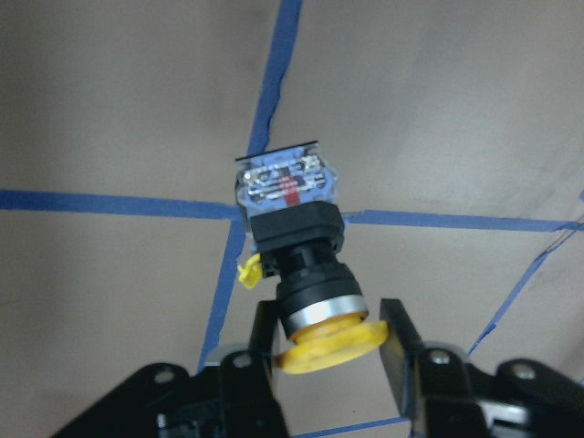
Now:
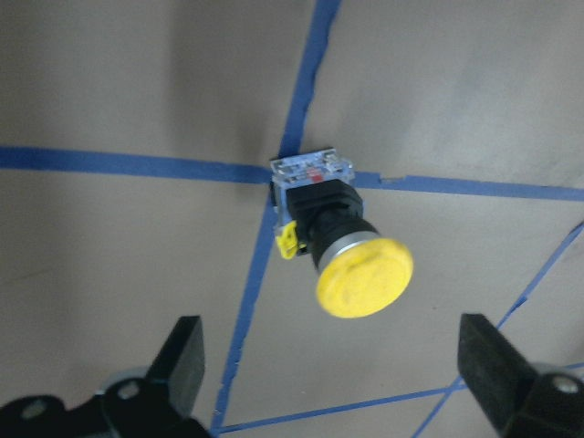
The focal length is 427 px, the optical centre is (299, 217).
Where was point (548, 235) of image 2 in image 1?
[512, 265]
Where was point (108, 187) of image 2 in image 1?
[71, 224]
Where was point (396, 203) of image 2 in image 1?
[356, 236]
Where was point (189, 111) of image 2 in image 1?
[147, 153]
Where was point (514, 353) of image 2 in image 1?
on the gripper
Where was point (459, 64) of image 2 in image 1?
[407, 107]
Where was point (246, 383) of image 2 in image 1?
hidden
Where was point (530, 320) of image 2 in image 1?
[502, 347]
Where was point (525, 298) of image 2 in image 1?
[494, 325]
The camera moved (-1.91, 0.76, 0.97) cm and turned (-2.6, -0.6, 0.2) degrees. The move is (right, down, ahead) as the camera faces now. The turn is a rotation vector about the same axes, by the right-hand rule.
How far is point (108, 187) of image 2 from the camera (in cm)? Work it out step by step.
In image 1: (71, 224)
Lens distortion: small
Without the rotation = (71, 224) rotated by (2.6, 0.6, -0.2) degrees = (77, 205)
Shift in x = 77 - 108 = -31 px
Pixels from centre = 77 - 299 = -222 px
Depth = (focal length · move right - pixels from centre · move ahead) / shift = (427 · (-1.91) - (-222) · 0.97) / (-31) = (-815.57 - (-215.34)) / (-31) = -600.23 / (-31) = 19.4 cm
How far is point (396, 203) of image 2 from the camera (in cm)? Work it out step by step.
In image 1: (356, 236)
Lens distortion: small
Without the rotation = (356, 236) rotated by (2.6, 0.6, -0.2) degrees = (361, 216)
Shift in x = 361 - 396 = -35 px
Pixels from centre = 361 - 299 = 62 px
Depth = (focal length · move right - pixels from centre · move ahead) / shift = (427 · (-1.91) - 62 · 0.97) / (-35) = (-815.57 - 60.14) / (-35) = -875.71 / (-35) = 25.0 cm
